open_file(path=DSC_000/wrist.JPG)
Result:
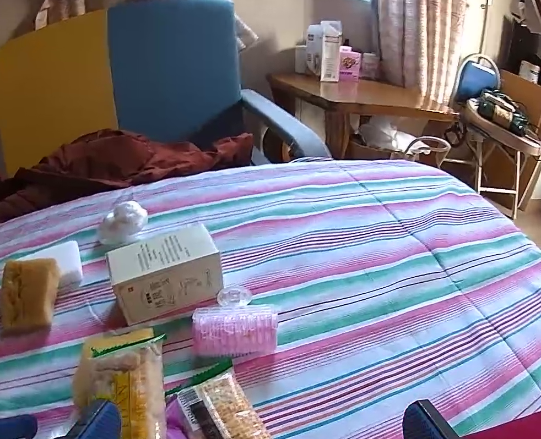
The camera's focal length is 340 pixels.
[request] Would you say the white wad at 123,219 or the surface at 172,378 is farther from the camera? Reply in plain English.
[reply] The white wad at 123,219 is farther.
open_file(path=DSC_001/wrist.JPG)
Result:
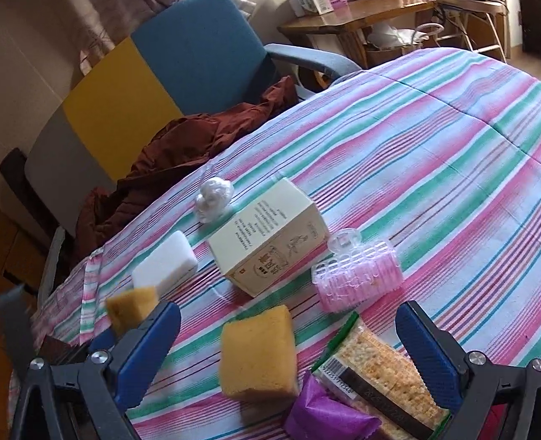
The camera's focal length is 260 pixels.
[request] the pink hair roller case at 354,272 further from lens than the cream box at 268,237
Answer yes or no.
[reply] no
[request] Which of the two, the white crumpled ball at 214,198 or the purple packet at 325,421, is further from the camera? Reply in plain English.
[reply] The white crumpled ball lies farther out.
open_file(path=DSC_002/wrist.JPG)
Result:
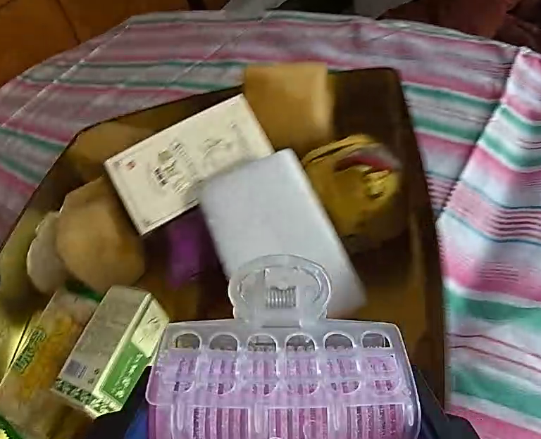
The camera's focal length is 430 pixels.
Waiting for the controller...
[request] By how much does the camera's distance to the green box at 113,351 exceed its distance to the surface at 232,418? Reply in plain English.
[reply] About 10.5 cm further away.
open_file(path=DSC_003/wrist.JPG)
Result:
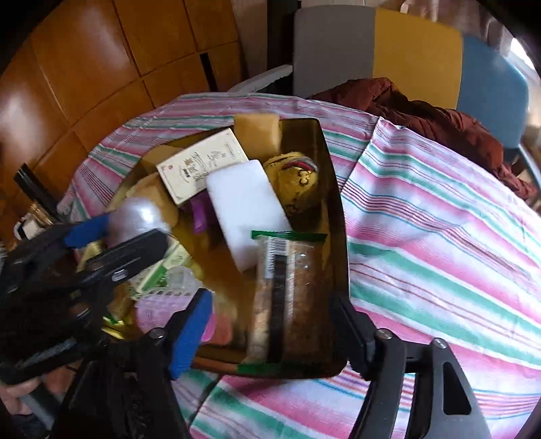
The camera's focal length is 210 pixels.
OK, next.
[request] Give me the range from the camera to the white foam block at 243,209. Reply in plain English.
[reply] Looks like 18.2 cm.
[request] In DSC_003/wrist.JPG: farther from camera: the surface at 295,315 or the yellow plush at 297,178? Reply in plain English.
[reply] Looks like the yellow plush at 297,178.
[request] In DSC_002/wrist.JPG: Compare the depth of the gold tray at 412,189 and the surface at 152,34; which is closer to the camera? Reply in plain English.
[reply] That's the gold tray at 412,189.
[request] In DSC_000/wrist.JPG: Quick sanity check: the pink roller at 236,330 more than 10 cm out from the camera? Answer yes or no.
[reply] yes
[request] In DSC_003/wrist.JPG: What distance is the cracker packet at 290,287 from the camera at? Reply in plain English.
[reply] The depth is 14.2 cm.
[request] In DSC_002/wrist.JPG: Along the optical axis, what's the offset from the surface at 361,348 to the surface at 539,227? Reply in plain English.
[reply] 12.0 cm.
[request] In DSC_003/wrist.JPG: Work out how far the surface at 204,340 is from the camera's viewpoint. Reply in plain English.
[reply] Close to 13.5 cm.
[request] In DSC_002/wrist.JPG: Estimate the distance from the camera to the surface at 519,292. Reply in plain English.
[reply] It's 20.3 cm away.
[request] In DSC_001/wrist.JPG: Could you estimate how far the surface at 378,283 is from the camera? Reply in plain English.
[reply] I'd say 16.8 cm.
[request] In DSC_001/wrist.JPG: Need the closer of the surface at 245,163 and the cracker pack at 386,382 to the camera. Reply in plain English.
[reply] The cracker pack at 386,382 sits closer.
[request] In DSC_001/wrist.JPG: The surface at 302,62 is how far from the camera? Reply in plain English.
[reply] I'd say 61.5 cm.
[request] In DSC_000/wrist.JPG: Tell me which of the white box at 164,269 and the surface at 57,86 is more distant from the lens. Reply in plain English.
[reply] The surface at 57,86 is the farther one.
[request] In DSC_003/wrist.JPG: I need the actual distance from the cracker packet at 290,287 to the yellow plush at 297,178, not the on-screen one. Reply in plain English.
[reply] Best guess: 9.6 cm.
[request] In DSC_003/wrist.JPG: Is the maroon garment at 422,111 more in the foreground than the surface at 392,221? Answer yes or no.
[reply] no
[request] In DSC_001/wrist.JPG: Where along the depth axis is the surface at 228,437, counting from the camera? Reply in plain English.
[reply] Approximately 16.1 cm.
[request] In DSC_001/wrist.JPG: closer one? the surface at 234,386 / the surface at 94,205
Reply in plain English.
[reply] It's the surface at 234,386.
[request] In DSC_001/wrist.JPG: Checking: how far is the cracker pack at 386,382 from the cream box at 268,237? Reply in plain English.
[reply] Estimated: 14.2 cm.
